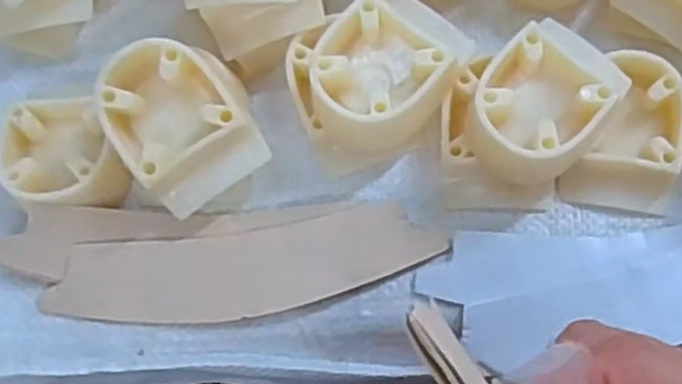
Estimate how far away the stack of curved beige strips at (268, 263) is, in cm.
30.9
